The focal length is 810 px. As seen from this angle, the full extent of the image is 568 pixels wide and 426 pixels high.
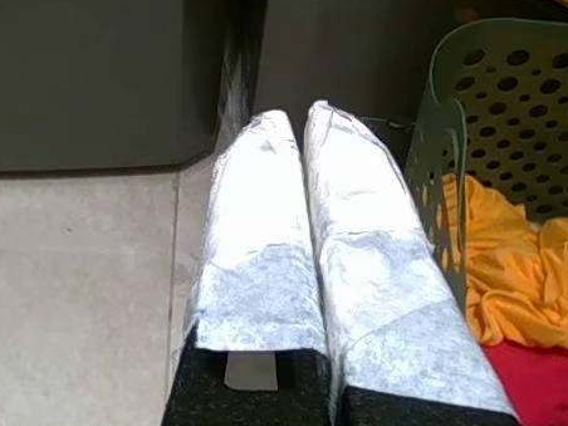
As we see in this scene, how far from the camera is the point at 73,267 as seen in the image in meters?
0.842

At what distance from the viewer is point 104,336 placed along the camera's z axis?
80.5 centimetres

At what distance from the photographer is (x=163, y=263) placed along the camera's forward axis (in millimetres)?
863

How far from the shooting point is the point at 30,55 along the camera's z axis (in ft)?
2.420

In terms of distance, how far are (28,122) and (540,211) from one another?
54.2 centimetres

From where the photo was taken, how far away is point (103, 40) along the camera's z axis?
0.734 meters

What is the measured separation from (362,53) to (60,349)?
1.339 ft

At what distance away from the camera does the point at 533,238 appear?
768 mm

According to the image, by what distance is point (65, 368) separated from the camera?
781 mm

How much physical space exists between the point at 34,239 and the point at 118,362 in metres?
0.170

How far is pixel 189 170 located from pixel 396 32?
1.032ft

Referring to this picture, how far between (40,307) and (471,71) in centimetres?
47.5

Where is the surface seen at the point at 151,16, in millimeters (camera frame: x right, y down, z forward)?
(-120, -178, 720)

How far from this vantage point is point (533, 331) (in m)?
0.694

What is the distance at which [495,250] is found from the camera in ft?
2.405

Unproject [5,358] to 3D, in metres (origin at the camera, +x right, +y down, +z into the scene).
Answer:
(-0.270, 0.141, 0.778)

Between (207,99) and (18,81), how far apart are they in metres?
0.199

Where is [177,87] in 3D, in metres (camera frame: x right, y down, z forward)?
(-0.107, -0.127, 0.803)
